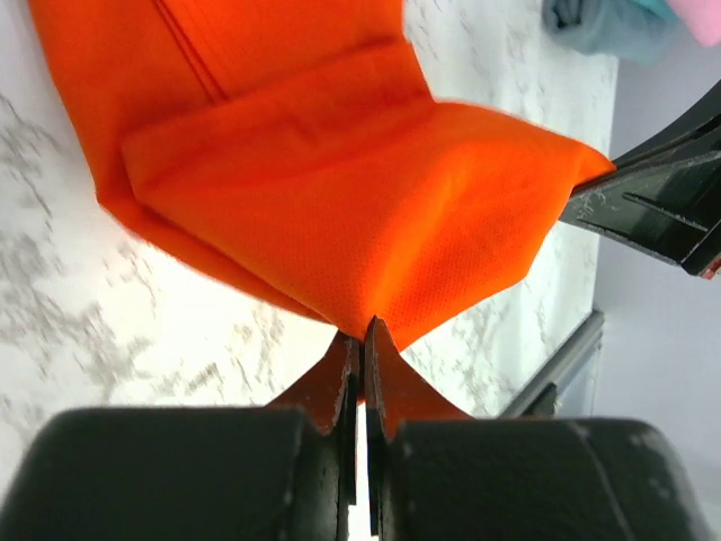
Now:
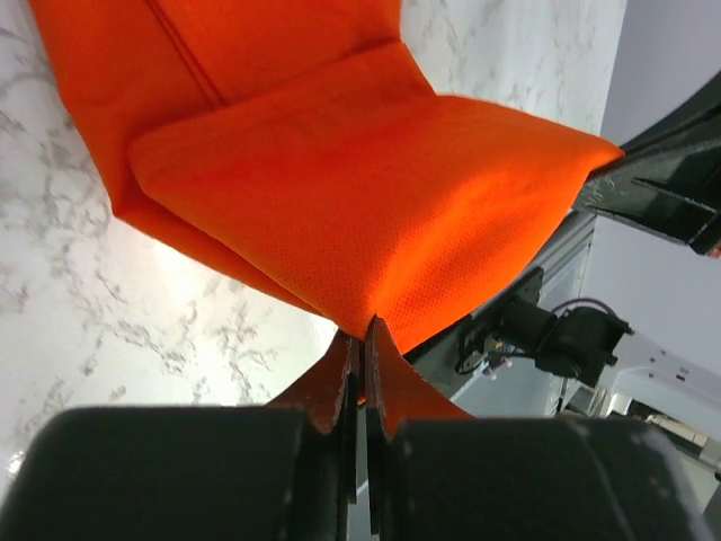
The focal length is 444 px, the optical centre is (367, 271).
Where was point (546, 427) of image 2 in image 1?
on the gripper
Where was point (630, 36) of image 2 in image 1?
hidden
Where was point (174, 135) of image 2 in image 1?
moved
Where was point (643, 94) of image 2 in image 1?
hidden
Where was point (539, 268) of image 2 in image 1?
[552, 385]
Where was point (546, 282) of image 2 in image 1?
[561, 393]
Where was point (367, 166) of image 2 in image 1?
moved
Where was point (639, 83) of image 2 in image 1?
hidden
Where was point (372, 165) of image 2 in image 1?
moved
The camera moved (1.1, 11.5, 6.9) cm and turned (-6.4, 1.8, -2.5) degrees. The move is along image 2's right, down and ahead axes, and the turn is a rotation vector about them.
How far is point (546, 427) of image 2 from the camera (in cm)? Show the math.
Match in image 1: it moves with the camera, so can't triangulate
Estimated depth ≈ 3.3 cm
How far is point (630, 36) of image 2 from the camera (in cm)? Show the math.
Match in image 1: hidden, so can't triangulate
Estimated depth ≈ 61.3 cm
